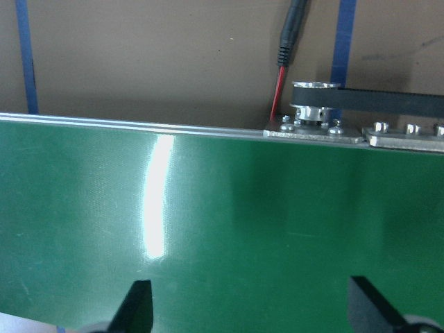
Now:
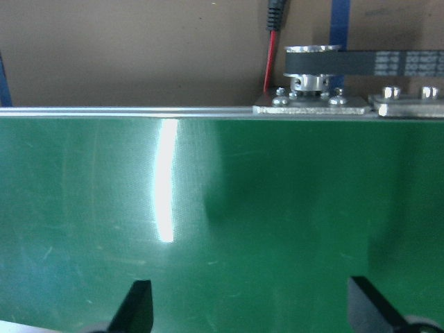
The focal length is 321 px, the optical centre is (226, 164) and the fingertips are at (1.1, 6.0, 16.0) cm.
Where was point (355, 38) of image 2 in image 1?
[353, 78]
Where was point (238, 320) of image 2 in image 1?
[232, 320]
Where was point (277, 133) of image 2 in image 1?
[283, 154]
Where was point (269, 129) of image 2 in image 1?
[275, 150]
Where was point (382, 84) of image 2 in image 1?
[374, 119]
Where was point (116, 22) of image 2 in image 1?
[142, 48]
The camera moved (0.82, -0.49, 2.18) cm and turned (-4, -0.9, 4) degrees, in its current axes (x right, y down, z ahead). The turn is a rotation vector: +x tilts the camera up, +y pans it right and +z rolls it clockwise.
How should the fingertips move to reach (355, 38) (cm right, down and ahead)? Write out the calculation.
In image 1: (353, 78)
Lens distortion: small
Corrected for the turn = (353, 78) rotated by (4, 0.9, -4) degrees = (355, 44)
Parallax in y = 44 − 38 = 6 px, too small to triangulate
Depth by eye ≈ 18.7 cm
Right of the camera = (x − centre x) × depth ÷ focal length = (355 − 226) × 18.7 ÷ 321 = 7.5 cm
Down from the camera = (y − centre y) × depth ÷ focal length = (38 − 164) × 18.7 ÷ 321 = -7.3 cm
From the fingertips = (right, down, depth) − fingertips = (7.5, -7.3, 18.7) − (1.1, 6.0, 16.0) = (6.4, -13.3, 2.7) cm
Is that point where the fingertips would close? no
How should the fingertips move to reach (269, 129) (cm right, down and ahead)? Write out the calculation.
In image 1: (275, 150)
Lens distortion: small
Corrected for the turn = (275, 150) rotated by (4, 0.9, -4) degrees = (279, 124)
Parallax in x = 279 − 269 = 10 px
Pixels from centre = 279 − 226 = 53 px
Depth = (focal length × move right − pixels from centre × move ahead) ÷ parallax = (321 × 0.82 − 53 × 2.18) ÷ 10 = (263.22 − 115.54) ÷ 10 = 147.68 ÷ 10 = 14.8 cm
Right of the camera = (x − centre x) × depth ÷ focal length = (269 − 226) × 14.8 ÷ 321 = 2.0 cm
Down from the camera = (y − centre y) × depth ÷ focal length = (129 − 164) × 14.8 ÷ 321 = -1.6 cm
From the fingertips = (right, down, depth) − fingertips = (2.0, -1.6, 14.8) − (1.1, 6.0, 16.0) = (0.9, -7.6, -1.2) cm
Is that point where the fingertips would close? no
